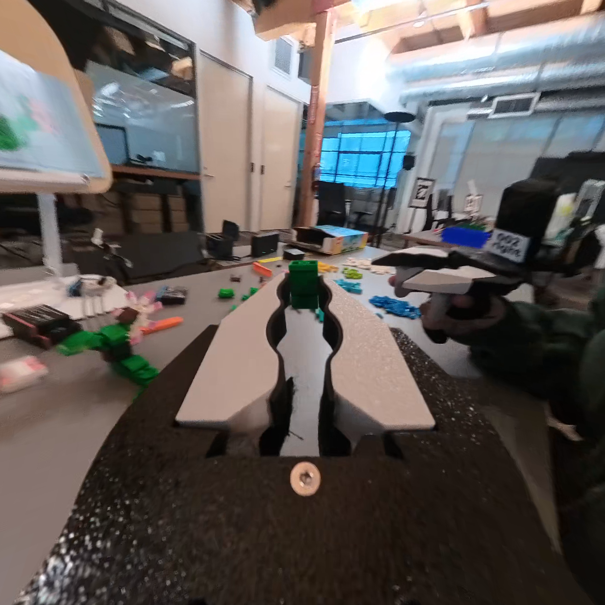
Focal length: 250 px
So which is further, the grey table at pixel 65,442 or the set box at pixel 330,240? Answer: set box
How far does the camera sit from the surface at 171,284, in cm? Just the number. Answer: 47
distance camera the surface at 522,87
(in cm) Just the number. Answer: 400
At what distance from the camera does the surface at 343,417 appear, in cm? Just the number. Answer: 7
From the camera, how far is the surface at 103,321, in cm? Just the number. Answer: 34
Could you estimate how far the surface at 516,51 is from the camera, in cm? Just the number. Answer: 341
